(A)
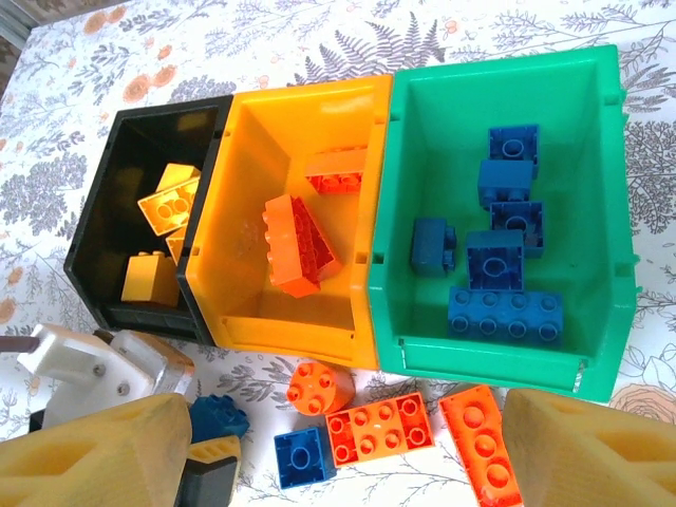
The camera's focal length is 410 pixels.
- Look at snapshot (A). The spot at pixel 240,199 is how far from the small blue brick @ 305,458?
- Just about 18.0 centimeters.
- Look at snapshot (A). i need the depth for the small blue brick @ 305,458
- Its depth is about 26.2 centimeters.
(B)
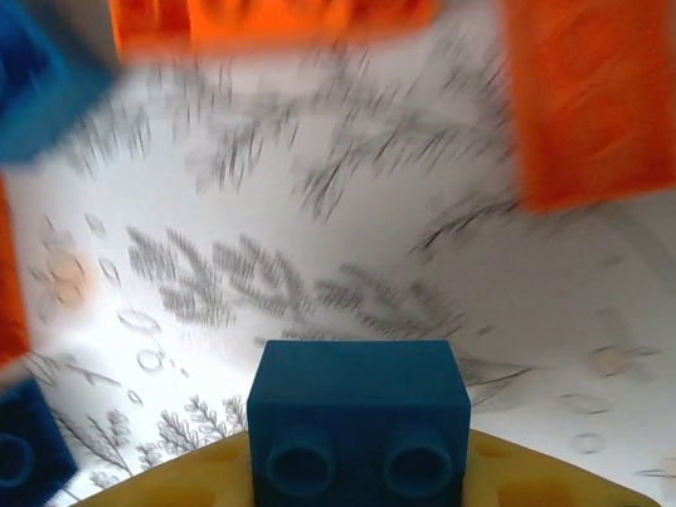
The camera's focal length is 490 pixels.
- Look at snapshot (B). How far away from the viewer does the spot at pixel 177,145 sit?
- Estimated at 12.1 centimeters.
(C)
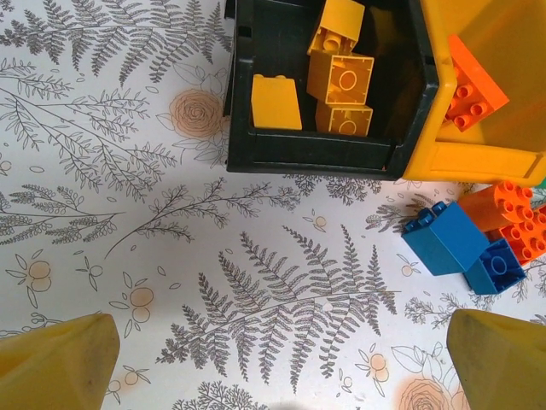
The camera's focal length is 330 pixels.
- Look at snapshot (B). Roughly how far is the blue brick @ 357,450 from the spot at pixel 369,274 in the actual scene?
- The distance is about 5.7 centimeters.
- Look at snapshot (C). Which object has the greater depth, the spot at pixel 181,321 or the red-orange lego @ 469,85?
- I think the red-orange lego @ 469,85.
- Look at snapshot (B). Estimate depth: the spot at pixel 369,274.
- 12.2 centimeters, roughly.
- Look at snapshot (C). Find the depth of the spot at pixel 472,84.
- Around 23.1 centimeters.
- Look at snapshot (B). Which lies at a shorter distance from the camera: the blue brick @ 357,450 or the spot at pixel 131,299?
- Looks like the blue brick @ 357,450.
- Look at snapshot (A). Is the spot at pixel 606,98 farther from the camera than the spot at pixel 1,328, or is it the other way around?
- The spot at pixel 1,328 is deeper.
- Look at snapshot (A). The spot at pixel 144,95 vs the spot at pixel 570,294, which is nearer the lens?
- The spot at pixel 570,294 is closer.
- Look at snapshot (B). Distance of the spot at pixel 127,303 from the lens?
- The depth is 12.9 centimeters.
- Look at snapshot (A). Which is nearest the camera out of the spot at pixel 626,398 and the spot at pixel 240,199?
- The spot at pixel 626,398 is closer.
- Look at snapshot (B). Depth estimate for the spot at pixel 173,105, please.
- Close to 11.9 centimeters.
